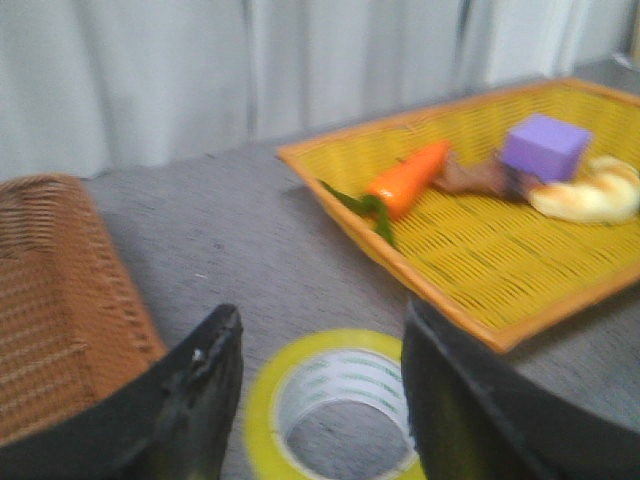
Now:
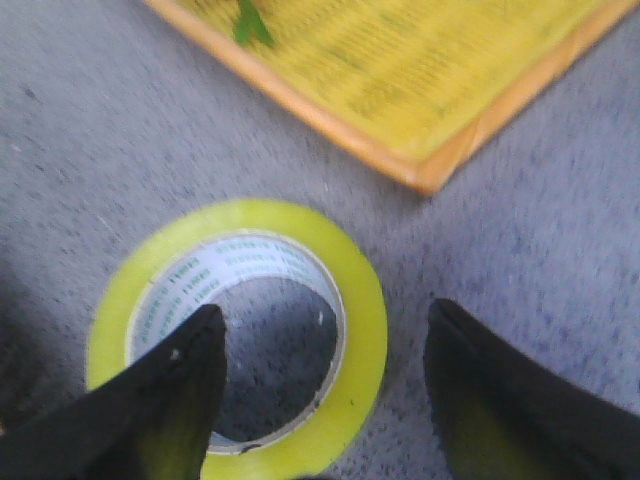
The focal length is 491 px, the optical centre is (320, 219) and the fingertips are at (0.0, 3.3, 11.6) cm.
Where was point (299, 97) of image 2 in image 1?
[420, 274]
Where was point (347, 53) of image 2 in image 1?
[444, 269]
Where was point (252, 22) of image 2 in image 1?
[384, 233]
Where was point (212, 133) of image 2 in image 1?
[336, 298]
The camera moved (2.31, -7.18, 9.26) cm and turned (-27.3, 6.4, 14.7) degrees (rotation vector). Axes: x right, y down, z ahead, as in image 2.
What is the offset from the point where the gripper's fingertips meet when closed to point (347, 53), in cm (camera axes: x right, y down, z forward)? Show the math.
Match in image 1: (444, 269)
Lens distortion: small
Corrected for the turn = (444, 269) rotated by (27.3, -6.4, -14.7) degrees = (372, 1)
Parallax in y = 1 - 53 = -52 px
Pixels from centre = 1 - 219 = -218 px
Depth = (focal length * move down - pixels from centre * move ahead) / parallax = (491 * (-7.18) - (-218) * 9.26) / (-52) = (-3525.38 - (-2018.68)) / (-52) = -1506.7 / (-52) = 29.0 cm
Right of the camera = (x - centre x) * depth / focal length = (347 - 320) * 29.0 / 491 = 1.6 cm
Down from the camera = (y - centre y) * depth / focal length = (53 - 219) * 29.0 / 491 = -9.8 cm
From the fingertips = (right, down, depth) - fingertips = (1.6, -9.8, 29.0) - (0.0, 3.3, 11.6) = (1.6, -13.1, 17.4) cm
If I closed now, would that point be between the fingertips? no
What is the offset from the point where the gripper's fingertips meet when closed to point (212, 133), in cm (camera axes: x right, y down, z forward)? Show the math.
Match in image 1: (336, 298)
Lens distortion: small
Corrected for the turn = (336, 298) rotated by (27.3, -6.4, -14.7) degrees = (269, 61)
Parallax in y = 61 - 133 = -72 px
Pixels from centre = 61 - 219 = -158 px
Depth = (focal length * move down - pixels from centre * move ahead) / parallax = (491 * (-7.18) - (-158) * 9.26) / (-72) = (-3525.38 - (-1463.08)) / (-72) = -2062.3 / (-72) = 28.6 cm
Right of the camera = (x - centre x) * depth / focal length = (212 - 320) * 28.6 / 491 = -6.3 cm
Down from the camera = (y - centre y) * depth / focal length = (133 - 219) * 28.6 / 491 = -5.0 cm
From the fingertips = (right, down, depth) - fingertips = (-6.3, -5.0, 28.6) - (0.0, 3.3, 11.6) = (-6.3, -8.3, 17.0) cm
If I closed now, would that point be between the fingertips? no
